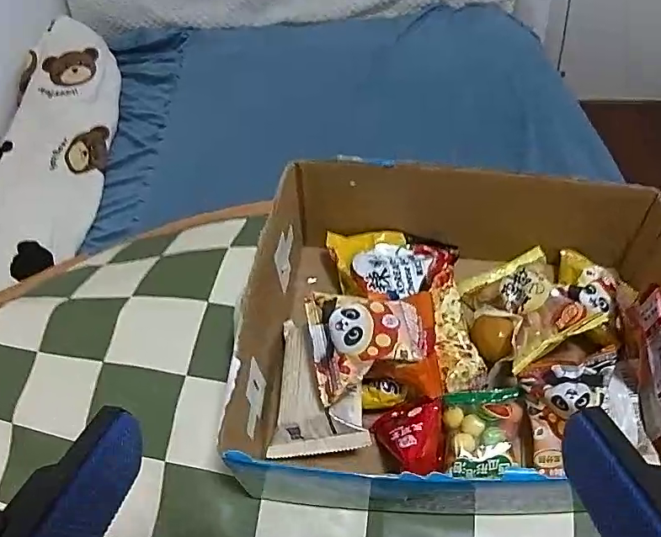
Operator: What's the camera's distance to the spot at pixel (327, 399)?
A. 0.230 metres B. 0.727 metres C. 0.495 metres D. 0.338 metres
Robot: D. 0.338 metres
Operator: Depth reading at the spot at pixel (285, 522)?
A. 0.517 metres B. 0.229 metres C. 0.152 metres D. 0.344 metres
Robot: D. 0.344 metres
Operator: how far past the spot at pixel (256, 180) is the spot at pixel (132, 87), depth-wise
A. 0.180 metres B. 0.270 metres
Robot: B. 0.270 metres
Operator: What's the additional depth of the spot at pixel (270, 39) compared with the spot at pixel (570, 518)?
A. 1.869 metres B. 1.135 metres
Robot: B. 1.135 metres
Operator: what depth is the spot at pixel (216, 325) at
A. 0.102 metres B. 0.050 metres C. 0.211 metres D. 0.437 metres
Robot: D. 0.437 metres
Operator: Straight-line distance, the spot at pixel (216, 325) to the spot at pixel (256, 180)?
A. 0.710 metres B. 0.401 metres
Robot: A. 0.710 metres
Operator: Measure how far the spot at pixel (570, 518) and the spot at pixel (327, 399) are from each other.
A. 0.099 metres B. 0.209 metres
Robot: B. 0.209 metres
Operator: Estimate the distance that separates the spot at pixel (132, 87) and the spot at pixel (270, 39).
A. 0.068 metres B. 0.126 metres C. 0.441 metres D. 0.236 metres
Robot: C. 0.441 metres
